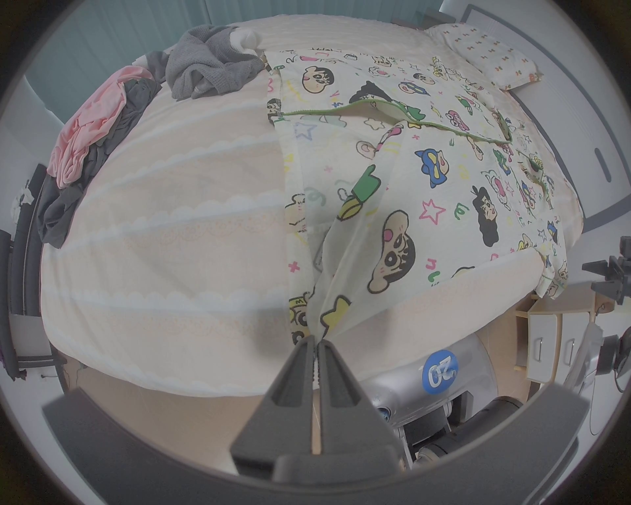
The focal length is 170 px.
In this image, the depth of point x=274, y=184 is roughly 0.135 m.
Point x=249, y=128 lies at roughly 0.154 m from the camera.
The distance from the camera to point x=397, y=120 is 0.152 m.
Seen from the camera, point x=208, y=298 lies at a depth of 0.114 m.
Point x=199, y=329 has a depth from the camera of 0.109 m.
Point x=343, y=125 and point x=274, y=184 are 0.105 m apart.
